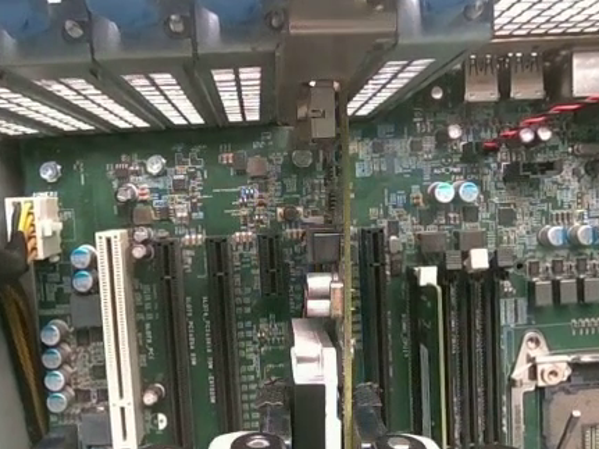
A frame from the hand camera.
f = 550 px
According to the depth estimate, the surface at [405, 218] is 22.5 cm from the camera.
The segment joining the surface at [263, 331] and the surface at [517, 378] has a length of 10.8 cm.
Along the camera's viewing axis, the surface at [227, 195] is 22.0 cm out.
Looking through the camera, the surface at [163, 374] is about 22.0 cm away.
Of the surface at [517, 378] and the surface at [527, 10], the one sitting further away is the surface at [517, 378].
